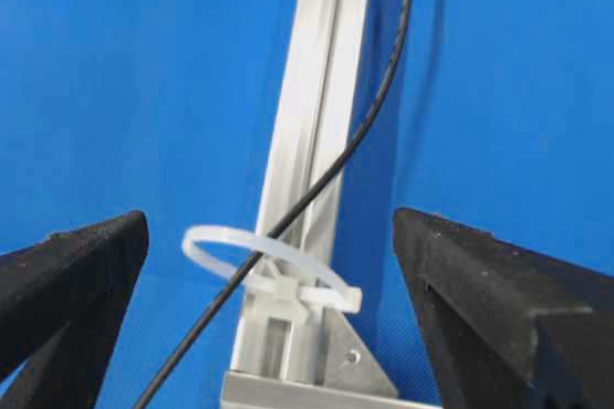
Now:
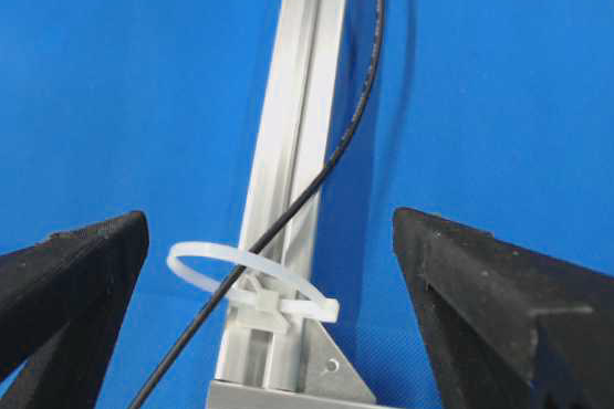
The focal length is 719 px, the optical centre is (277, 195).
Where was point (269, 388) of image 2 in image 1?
[286, 380]
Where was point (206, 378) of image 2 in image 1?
[221, 368]
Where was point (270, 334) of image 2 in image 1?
[288, 323]
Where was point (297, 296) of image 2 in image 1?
[316, 284]
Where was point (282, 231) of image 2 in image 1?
[302, 215]
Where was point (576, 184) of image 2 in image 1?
[612, 169]
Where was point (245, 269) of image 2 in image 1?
[262, 255]
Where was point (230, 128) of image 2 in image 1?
[248, 108]
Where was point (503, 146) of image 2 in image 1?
[535, 129]
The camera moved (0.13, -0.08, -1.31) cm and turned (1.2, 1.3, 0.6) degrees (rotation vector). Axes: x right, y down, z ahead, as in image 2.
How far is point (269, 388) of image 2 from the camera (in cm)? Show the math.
Match in image 1: (286, 380)
Lens distortion: small
With the camera's turn undone = (286, 380) rotated by (-1.2, -1.3, -0.6) degrees = (272, 396)
Shift in y = 396 - 388 = 8 px, too small to triangulate
Depth: about 25.6 cm
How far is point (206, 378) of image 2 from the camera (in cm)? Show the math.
Match in image 1: (221, 368)
Lens distortion: small
With the camera's turn undone = (221, 368) rotated by (-1.2, -1.3, -0.6) degrees = (206, 385)
Shift in y = 385 - 378 = 7 px, too small to triangulate
Depth: about 28.5 cm
